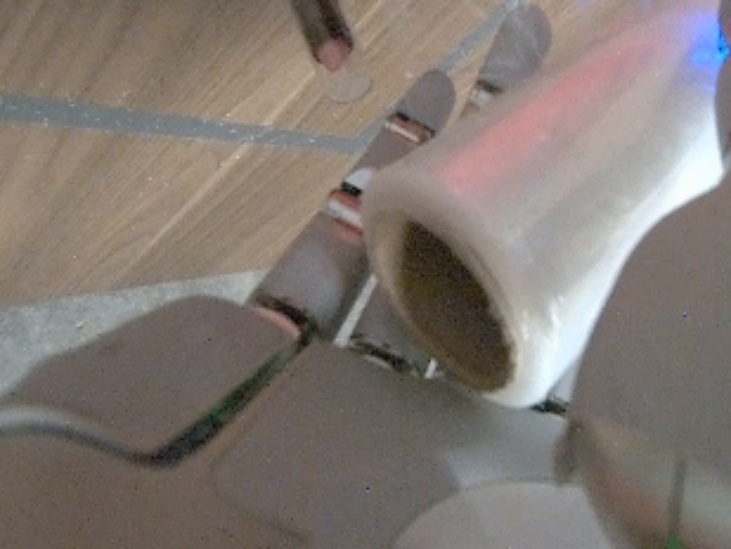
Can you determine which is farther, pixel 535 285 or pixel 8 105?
pixel 8 105

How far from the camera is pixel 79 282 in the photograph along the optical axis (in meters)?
0.47

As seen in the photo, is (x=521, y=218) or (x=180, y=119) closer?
(x=521, y=218)

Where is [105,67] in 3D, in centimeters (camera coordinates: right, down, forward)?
(-11.0, -8.5, 26.7)

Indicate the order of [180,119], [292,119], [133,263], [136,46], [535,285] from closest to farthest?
[535,285] → [136,46] → [180,119] → [292,119] → [133,263]

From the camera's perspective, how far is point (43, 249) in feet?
1.30

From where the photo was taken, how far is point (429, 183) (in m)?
0.08

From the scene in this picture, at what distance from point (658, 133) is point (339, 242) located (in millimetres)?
68

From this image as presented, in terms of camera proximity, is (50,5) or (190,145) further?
(190,145)

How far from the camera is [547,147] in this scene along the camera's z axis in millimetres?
87

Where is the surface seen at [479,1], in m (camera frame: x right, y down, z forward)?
(0.069, -0.153, 0.308)

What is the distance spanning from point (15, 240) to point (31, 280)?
0.211ft

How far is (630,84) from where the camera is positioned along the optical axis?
94mm

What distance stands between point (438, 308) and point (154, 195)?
12.91 inches

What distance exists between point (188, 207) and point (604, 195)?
1.216 feet

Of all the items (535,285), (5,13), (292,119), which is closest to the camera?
(535,285)

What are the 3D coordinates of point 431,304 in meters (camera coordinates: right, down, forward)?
(0.013, 0.005, 0.097)

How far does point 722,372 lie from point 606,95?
65mm

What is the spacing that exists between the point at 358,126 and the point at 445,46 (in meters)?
0.09

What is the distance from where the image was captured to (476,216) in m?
0.08

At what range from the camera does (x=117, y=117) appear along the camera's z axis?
0.987 ft

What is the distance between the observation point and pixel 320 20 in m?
0.20

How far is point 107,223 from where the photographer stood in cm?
39.5
